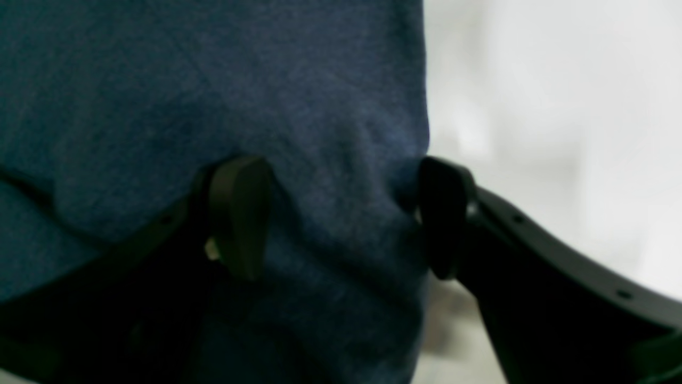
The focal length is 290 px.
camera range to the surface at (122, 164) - 10.7 centimetres
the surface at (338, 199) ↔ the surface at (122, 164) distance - 8.1 centimetres
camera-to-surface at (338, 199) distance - 10.3 centimetres
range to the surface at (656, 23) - 13.2 centimetres
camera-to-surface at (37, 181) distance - 11.3 centimetres
